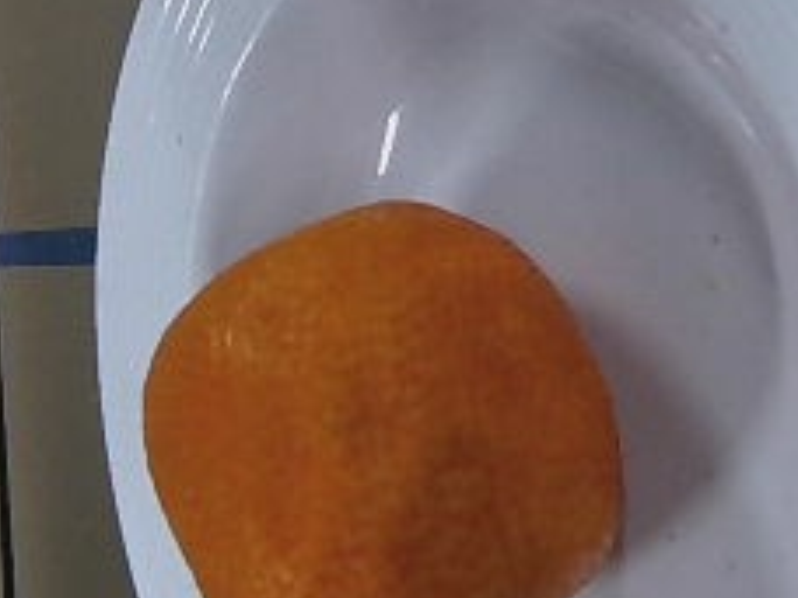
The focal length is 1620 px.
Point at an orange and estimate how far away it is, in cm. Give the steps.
Location: (386, 459)
Endpoints: (181, 545), (585, 343)
Apparent size = sqrt((585 - 181)^2 + (545 - 343)^2) = 452 px
True size: about 6.8 cm
Depth = focal length * true size / apparent size = 1620 * 6.8 / 452 = 24.4 cm
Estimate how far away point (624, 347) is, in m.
0.271
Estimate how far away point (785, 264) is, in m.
0.238
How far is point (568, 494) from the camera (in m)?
0.243
